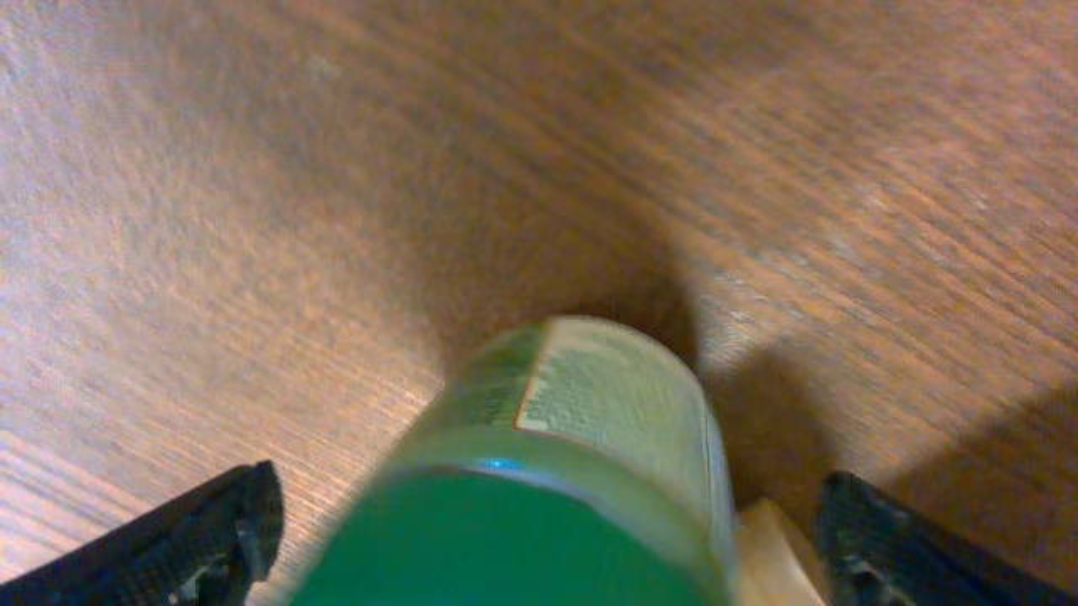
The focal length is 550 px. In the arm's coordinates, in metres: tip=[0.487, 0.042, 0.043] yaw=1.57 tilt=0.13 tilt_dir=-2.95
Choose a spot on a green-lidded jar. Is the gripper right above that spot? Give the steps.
Green-lidded jar: pixel (544, 499)
Spot straight below the gripper: (539, 379)
Gap right in the picture ≈ 0.002 m
Gap up in the picture ≈ 0.017 m (measured parallel to the ground, though from here the point appears below the landing spot)
Picture right, in the arm's axes = (cos(yaw), sin(yaw)) = (cos(1.57), sin(1.57)) = (0.001, 1.000)
Picture up, in the arm's axes = (-sin(yaw), cos(yaw)) = (-1.000, 0.001)
Move = gap right × picture right + gap up × picture up = 0.002 × (0.001, 1.000) + 0.017 × (-1.000, 0.001) = (-0.017, 0.002) m
Target = tip + move = (0.487, 0.042) + (-0.017, 0.002) = (0.470, 0.044) m
Distance to move = √((-0.017)² + 0.002²) = 0.017 m
Lined up (within 0.02 m)? 0.017 < 0.02, so yes
